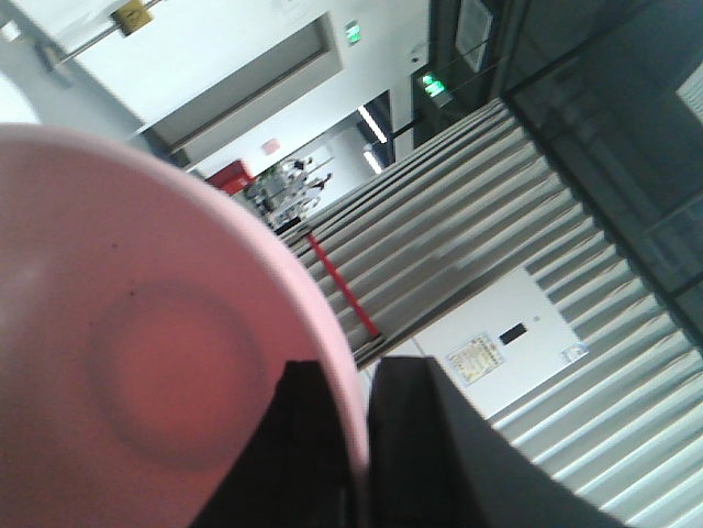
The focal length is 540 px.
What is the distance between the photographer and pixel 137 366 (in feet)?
0.61

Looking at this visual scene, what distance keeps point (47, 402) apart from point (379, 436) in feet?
0.44

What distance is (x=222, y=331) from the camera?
18.3 centimetres

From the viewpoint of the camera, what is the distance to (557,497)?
0.07 metres

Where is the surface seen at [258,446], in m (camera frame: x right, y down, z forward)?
(-0.017, 0.035, 0.097)

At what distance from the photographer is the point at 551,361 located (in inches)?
140.06

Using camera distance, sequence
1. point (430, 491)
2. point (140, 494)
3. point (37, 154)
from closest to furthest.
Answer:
point (430, 491) → point (37, 154) → point (140, 494)

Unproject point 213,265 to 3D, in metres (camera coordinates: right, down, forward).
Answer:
(-0.046, 0.004, 0.176)

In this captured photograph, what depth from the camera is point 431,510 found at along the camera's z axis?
3.37 inches

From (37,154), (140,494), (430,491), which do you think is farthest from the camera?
(140,494)

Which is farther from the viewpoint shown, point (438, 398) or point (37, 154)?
point (37, 154)

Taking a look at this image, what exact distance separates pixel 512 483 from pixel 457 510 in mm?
11

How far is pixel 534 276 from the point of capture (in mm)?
3905

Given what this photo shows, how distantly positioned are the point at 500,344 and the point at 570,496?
3.67 metres

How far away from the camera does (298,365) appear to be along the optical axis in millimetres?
122

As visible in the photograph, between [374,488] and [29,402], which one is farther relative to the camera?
[29,402]

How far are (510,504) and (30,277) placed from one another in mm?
164

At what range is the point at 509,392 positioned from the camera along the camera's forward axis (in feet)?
11.50

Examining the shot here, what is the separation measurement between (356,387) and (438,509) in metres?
0.04

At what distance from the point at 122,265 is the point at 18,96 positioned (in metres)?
0.75

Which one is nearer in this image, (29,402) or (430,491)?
(430,491)

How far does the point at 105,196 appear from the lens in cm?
16.2

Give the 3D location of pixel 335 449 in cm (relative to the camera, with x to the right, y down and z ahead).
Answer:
(-0.4, 3.5, 9.6)
